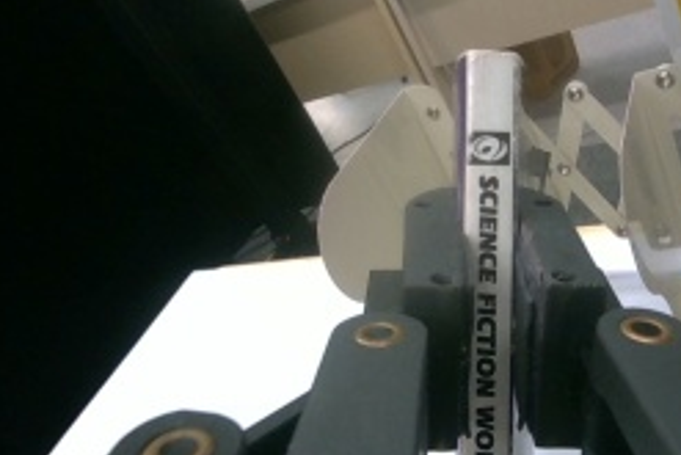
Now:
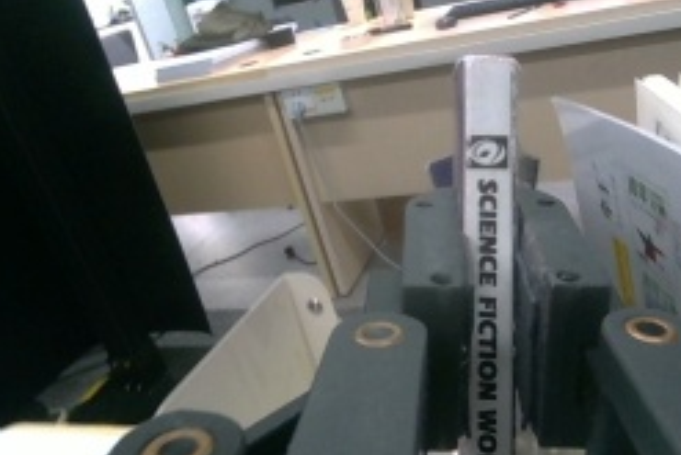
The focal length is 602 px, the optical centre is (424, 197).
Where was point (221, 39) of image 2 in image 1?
out of view
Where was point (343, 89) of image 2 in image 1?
out of view
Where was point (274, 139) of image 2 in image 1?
[378, 12]
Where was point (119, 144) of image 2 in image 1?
[242, 42]
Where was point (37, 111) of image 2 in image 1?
[167, 24]
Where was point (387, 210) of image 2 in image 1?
hidden
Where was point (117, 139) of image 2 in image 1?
[238, 37]
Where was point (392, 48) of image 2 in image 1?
out of view
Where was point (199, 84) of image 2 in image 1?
out of view
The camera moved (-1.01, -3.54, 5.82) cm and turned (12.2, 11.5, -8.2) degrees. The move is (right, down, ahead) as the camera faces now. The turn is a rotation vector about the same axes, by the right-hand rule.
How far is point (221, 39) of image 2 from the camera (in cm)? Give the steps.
Same point in image 1: out of view, so can't triangulate
Estimated depth ≈ 181.1 cm
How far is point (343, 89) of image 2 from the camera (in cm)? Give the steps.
Same point in image 1: out of view, so can't triangulate
Estimated depth ≈ 152.6 cm
